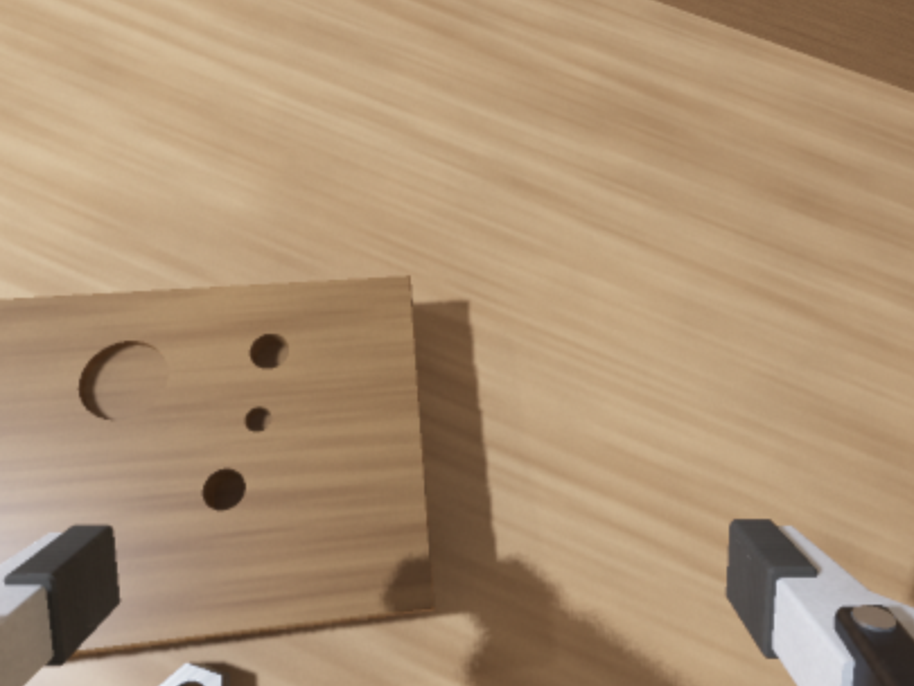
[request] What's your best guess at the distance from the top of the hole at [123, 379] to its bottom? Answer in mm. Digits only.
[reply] 4
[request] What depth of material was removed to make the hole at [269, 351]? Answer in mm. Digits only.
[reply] 8
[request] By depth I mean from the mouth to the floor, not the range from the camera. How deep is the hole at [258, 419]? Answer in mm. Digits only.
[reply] 5
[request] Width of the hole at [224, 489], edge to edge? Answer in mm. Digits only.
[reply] 11
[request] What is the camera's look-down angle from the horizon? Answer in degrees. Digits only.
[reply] 67
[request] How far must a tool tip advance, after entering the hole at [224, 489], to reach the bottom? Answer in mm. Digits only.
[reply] 11
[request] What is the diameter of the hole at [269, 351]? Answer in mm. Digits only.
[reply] 11
